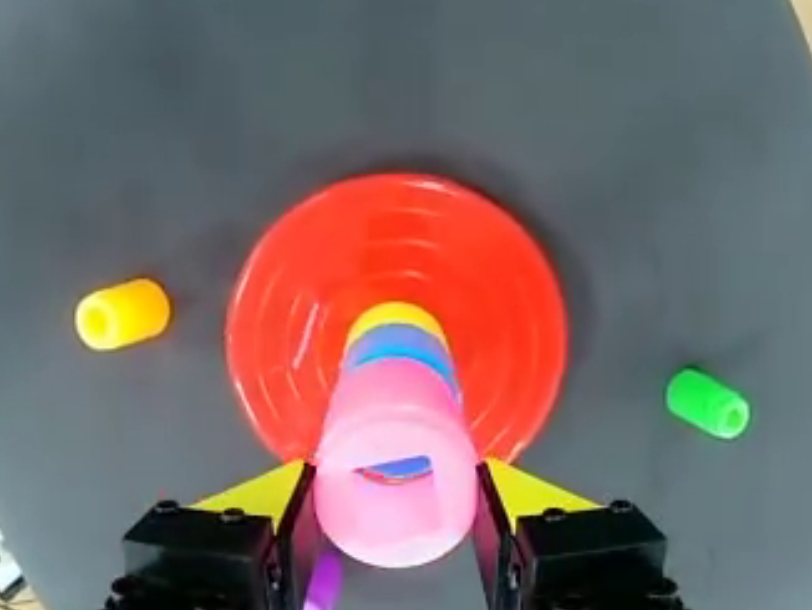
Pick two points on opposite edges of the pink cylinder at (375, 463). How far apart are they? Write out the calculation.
True span ≈ 3.2 cm
Edge pixels: (317, 463), (474, 463)
Span in the image = 474 - 317 = 157 px
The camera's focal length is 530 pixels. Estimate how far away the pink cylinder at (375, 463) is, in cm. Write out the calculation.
Depth = focal length × true span / span in the image = 530 × 3.2 / 157 = 10.8 cm
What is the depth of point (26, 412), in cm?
27.1
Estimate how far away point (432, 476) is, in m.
0.10
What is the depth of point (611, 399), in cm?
27.8
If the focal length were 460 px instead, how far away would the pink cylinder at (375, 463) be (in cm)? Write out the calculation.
Depth = focal length × true span / span in the image = 460 × 3.2 / 157 = 9.4 cm
